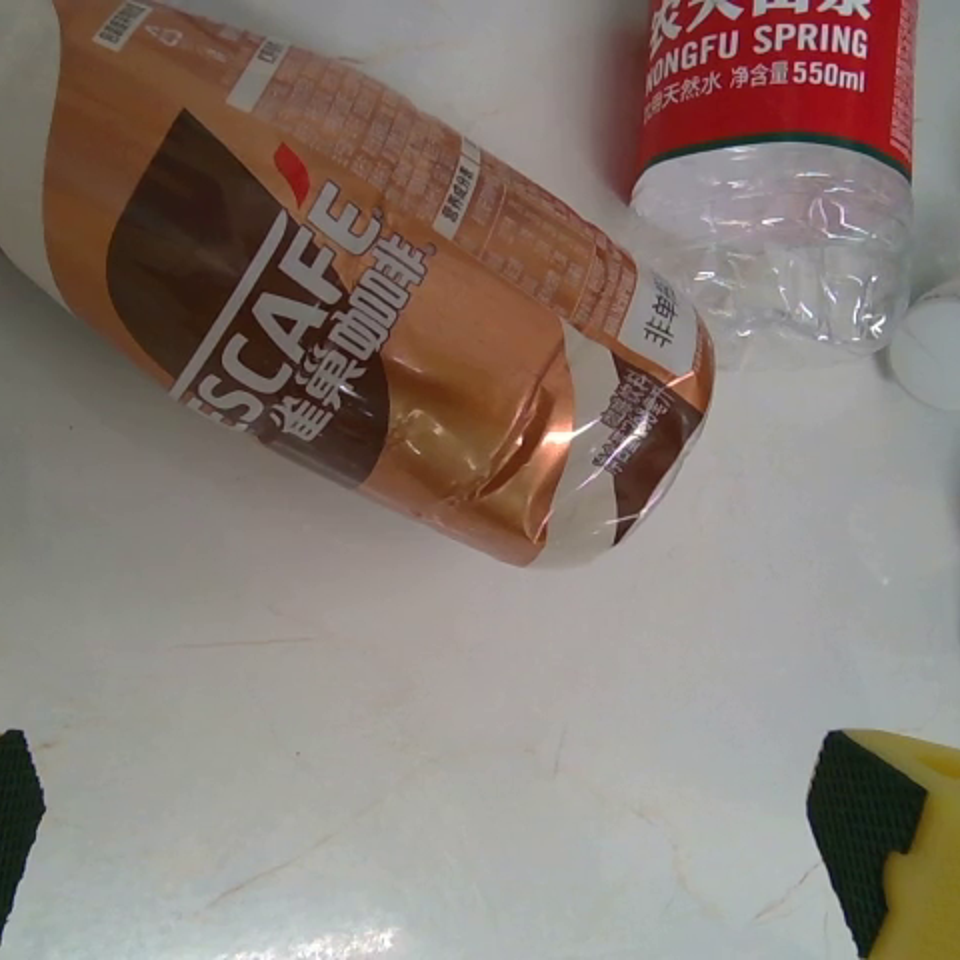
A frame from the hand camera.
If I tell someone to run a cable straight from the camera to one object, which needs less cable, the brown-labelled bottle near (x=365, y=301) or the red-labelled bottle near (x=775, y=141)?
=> the brown-labelled bottle
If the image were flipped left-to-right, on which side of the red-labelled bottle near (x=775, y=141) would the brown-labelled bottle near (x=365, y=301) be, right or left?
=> right
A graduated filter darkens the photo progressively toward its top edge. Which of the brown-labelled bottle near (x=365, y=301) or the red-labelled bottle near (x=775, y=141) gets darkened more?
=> the red-labelled bottle
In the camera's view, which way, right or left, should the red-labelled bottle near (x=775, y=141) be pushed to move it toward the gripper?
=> left
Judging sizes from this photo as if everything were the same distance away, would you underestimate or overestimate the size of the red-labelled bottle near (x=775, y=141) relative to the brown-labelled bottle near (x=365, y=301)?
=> underestimate
